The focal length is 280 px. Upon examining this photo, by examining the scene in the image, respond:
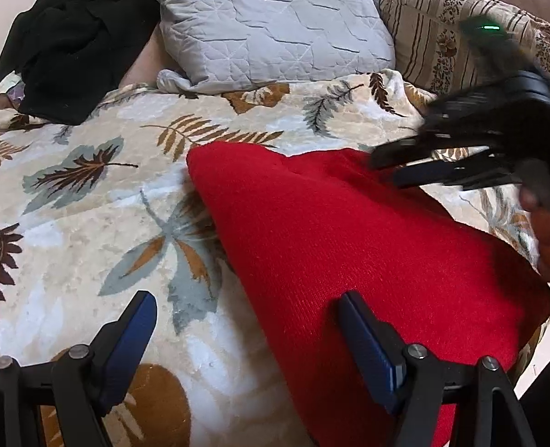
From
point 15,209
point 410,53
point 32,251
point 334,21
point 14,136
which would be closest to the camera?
point 32,251

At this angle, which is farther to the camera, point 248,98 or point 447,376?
point 248,98

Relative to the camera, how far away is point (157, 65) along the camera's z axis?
0.475m

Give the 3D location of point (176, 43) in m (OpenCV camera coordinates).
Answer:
(-0.165, -0.317, 0.400)

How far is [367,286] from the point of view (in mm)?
129

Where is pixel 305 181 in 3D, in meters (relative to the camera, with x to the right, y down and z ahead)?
(0.021, -0.029, 0.192)

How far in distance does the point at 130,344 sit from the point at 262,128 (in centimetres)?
34.7

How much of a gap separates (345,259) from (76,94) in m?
0.518

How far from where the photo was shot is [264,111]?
41.2 cm

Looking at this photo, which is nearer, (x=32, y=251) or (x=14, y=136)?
(x=32, y=251)

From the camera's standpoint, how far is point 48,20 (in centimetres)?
32.8

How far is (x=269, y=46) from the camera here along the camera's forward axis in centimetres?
43.2

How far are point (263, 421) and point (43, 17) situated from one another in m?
0.780

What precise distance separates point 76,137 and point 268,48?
353 millimetres

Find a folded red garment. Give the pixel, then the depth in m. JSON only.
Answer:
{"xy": [361, 252], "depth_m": 0.143}

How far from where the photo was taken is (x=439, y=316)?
0.110 metres

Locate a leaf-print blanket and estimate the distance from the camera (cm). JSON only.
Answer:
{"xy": [63, 225], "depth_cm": 21.2}

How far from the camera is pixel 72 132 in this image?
336 mm

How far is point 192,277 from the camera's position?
0.654 feet

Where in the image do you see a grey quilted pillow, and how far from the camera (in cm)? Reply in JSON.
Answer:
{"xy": [269, 22], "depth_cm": 43.6}
